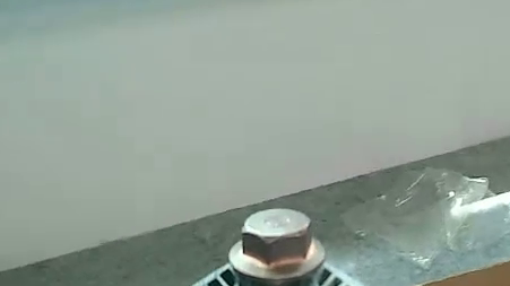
The estimated width of the bolt at (276, 234) is 17 millimeters.
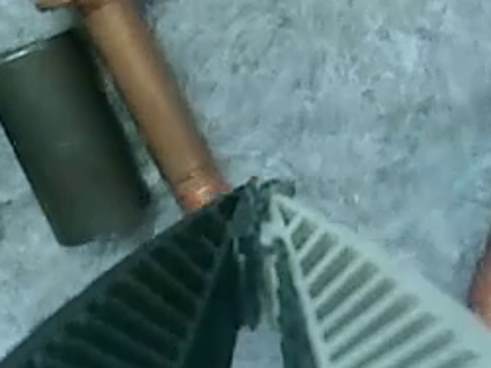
The estimated width of the short dark cylindrical metal sleeve at (45, 91) is 18 millimeters.
